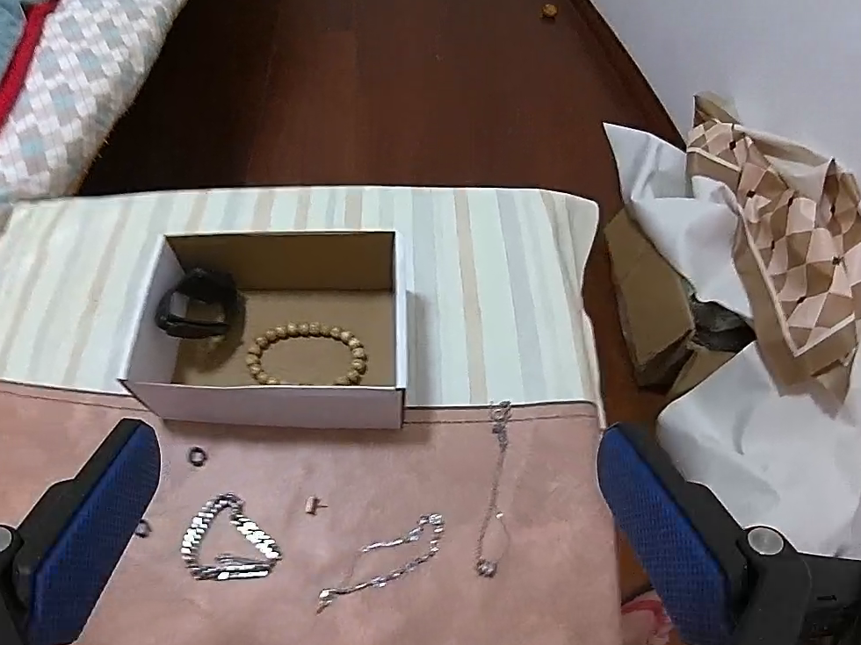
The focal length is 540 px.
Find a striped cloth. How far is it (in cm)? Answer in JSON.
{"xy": [501, 326], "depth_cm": 41.1}
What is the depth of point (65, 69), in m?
0.634
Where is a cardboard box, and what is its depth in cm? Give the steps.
Position in the image: (344, 279)
Opposite edges: (264, 425), (267, 233)
Apparent span = √((267 − 264)² + (425 − 233)²) = 192 px
Real span ≈ 13.6 cm
Distance = focal length × real span / apparent span = 540 × 13.6 / 192 = 38.2 cm
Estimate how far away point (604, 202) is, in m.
1.088
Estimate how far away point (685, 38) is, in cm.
99.9
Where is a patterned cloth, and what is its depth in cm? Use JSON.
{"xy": [105, 33], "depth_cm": 70.2}
